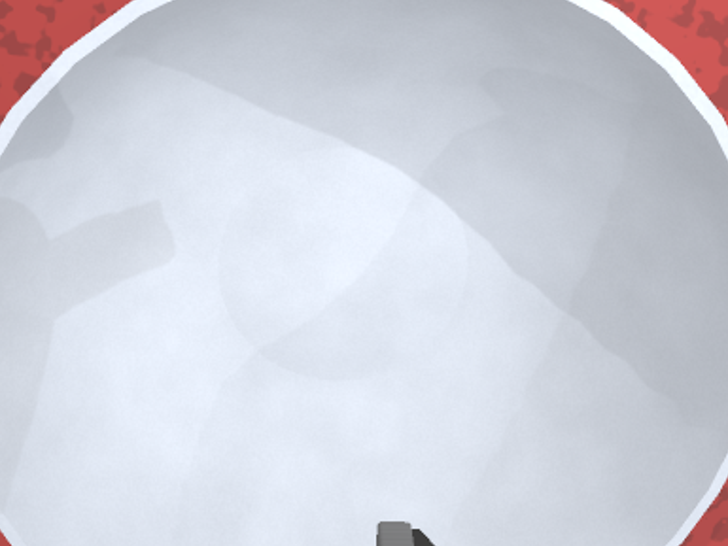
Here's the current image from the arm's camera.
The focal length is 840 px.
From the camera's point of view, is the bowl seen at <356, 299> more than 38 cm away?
No
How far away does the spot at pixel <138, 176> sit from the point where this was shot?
Looks like 22.5 cm.
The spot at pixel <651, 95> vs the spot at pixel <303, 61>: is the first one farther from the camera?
No
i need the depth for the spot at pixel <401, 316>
26.5 cm, roughly.
